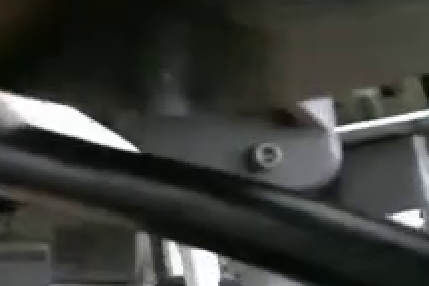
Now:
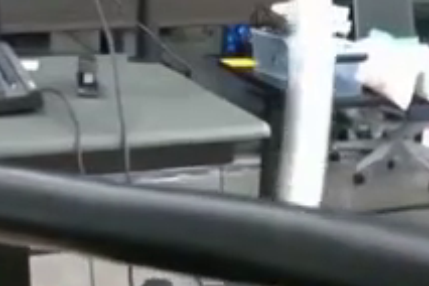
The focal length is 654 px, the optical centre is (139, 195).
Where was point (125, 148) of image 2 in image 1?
out of view
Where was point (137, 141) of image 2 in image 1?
out of view
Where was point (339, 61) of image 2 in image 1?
hidden
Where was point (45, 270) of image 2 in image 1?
out of view
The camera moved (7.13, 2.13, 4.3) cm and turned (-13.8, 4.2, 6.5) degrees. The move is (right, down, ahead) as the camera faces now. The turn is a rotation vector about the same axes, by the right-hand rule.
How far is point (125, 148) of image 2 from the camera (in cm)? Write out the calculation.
Match in image 1: out of view, so can't triangulate
Depth ≈ 86.2 cm
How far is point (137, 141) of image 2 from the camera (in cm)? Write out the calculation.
Match in image 1: out of view, so can't triangulate
Depth ≈ 86.9 cm
